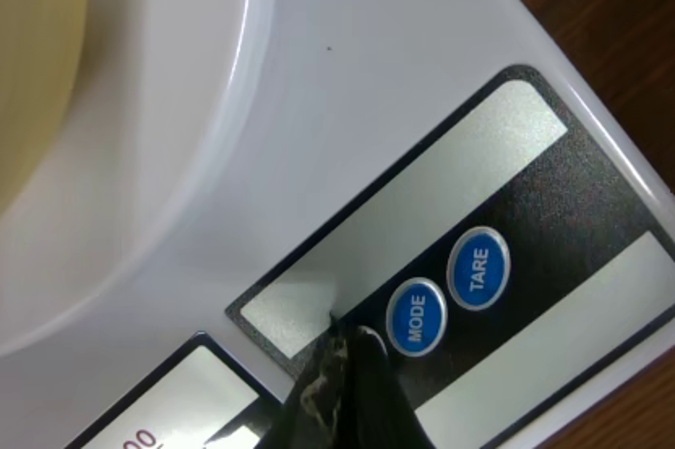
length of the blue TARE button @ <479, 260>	0.016 metres.
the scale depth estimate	0.091 metres.
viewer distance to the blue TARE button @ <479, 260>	0.094 metres.
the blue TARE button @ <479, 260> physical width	0.011 metres.
